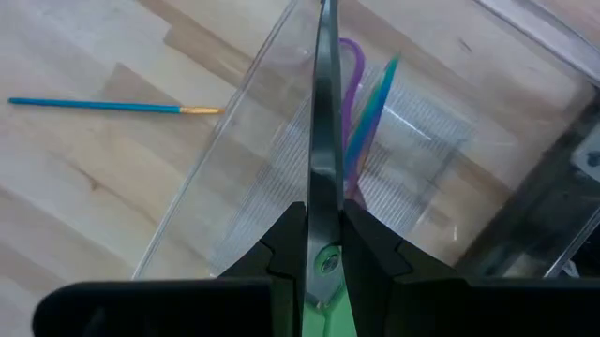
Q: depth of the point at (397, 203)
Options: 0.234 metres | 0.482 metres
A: 0.234 metres
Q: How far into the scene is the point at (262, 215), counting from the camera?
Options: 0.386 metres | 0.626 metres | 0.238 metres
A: 0.238 metres
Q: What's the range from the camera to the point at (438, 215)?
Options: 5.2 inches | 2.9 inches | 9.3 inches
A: 9.3 inches
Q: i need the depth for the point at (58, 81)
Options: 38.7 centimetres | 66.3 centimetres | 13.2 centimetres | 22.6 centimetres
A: 22.6 centimetres
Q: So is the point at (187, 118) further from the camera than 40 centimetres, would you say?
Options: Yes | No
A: No
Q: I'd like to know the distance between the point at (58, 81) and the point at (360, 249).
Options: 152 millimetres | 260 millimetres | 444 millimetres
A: 260 millimetres
